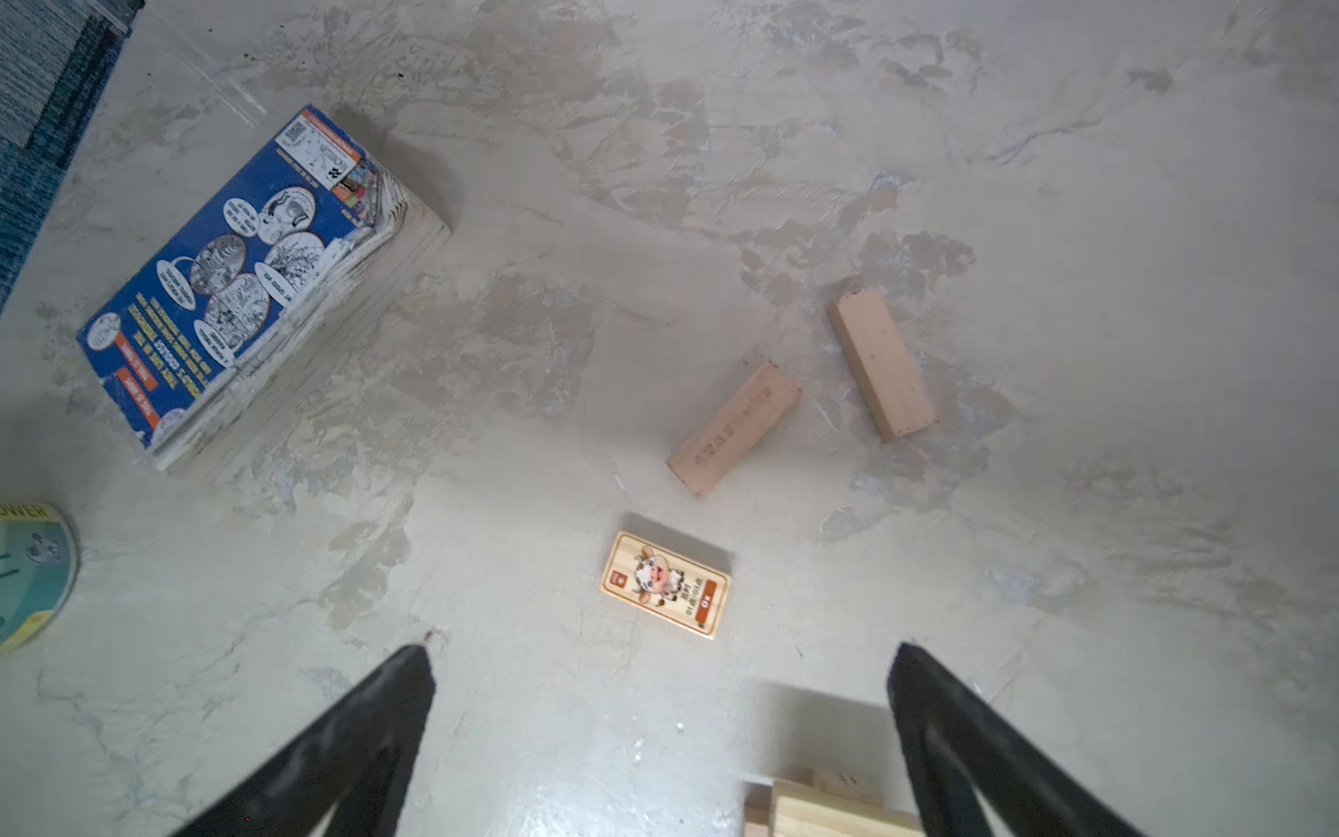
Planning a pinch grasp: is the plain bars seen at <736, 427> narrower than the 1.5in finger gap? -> yes
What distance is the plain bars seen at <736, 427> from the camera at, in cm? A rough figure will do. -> 24cm
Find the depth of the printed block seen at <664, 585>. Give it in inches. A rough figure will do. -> 9in
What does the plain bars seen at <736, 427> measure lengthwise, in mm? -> 77mm
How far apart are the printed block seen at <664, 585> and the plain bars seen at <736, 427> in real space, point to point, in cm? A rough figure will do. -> 8cm
